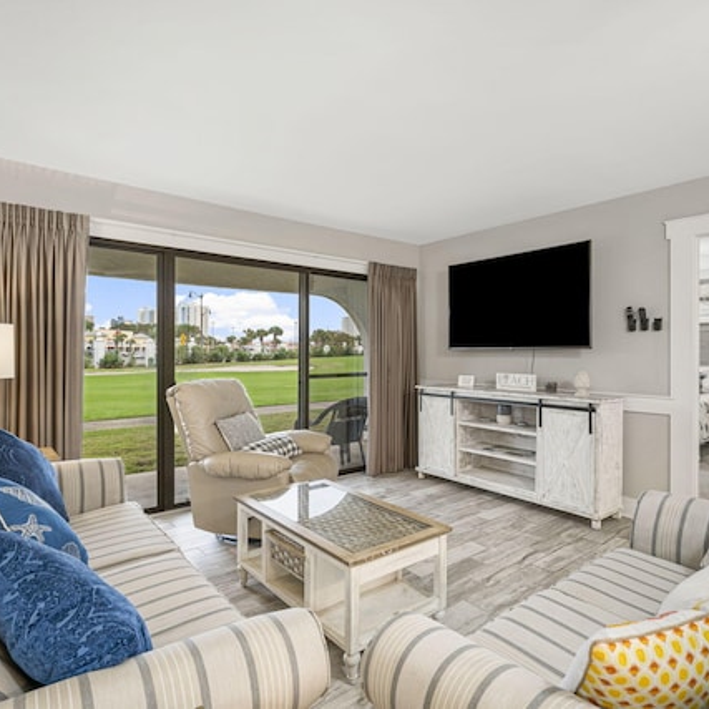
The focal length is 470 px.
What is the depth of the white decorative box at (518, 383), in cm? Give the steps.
Edges: (495, 381), (537, 383)
Physical size ~ 36.3 cm
Apparent size = sqrt((537 - 495)**2 + (383 - 381)**2) = 42 px
Distance from the camera = focal length * physical size / apparent size = 470 * 36.3 / 42 = 406.2 cm
